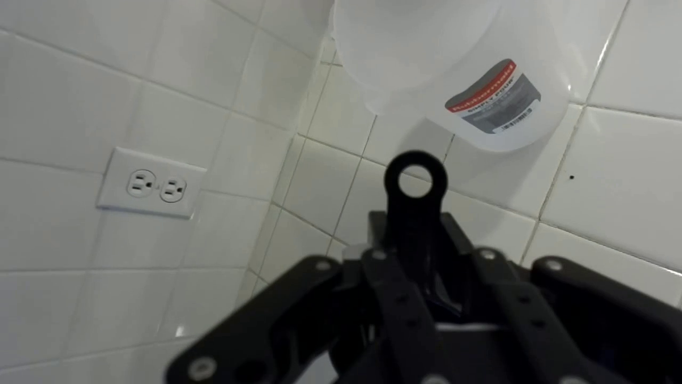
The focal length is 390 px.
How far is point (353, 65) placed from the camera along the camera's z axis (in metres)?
0.27

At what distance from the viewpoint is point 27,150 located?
0.37m

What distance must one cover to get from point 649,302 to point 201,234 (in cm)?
51.6

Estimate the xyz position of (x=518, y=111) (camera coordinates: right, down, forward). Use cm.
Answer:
(13.6, -6.3, 30.2)

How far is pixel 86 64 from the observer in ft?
1.25

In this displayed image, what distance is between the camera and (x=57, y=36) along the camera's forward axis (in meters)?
0.36

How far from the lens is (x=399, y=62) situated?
0.24m

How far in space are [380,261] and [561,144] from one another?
315 mm

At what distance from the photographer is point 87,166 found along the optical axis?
1.341 feet

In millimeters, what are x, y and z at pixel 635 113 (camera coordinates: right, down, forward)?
(249, -67, 332)

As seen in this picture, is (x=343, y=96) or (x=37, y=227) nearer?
(x=37, y=227)

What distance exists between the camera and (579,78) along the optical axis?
0.36 metres

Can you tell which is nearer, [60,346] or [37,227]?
[37,227]

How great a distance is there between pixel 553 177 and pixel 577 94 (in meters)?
0.08

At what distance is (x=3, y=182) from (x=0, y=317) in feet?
0.47

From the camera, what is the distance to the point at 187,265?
53.8 cm
